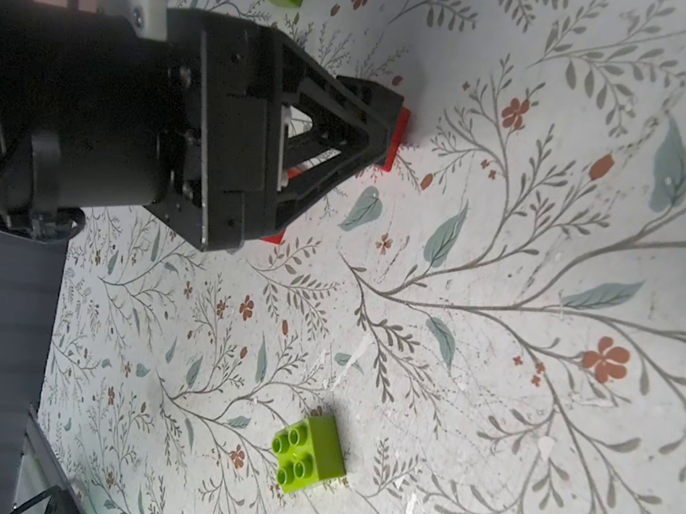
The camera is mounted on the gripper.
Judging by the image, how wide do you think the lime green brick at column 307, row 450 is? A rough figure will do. 36 mm
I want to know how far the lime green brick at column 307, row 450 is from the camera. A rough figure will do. The camera is 259 mm from the lime green brick at column 307, row 450.
